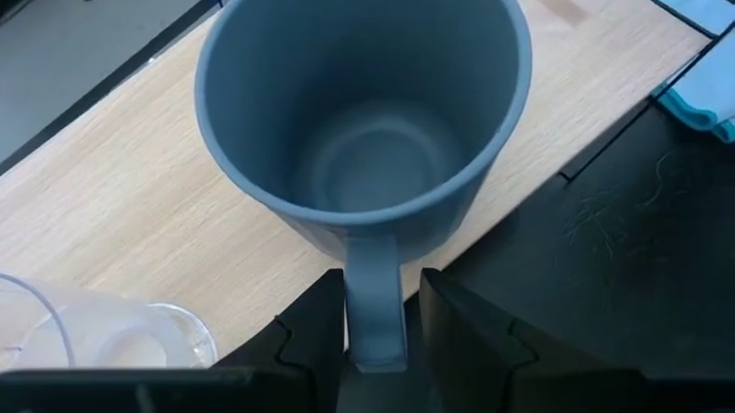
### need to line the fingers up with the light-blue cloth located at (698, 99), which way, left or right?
Right

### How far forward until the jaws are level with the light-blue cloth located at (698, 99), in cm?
21.5 centimeters

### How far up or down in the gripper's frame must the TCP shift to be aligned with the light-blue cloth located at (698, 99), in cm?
Up by 4.1 centimeters

